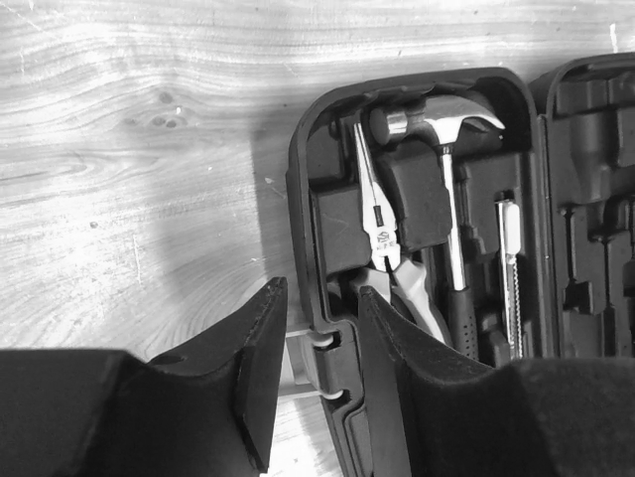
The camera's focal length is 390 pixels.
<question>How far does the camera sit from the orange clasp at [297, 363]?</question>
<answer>8 inches.</answer>
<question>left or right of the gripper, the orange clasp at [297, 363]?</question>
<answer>Left.</answer>
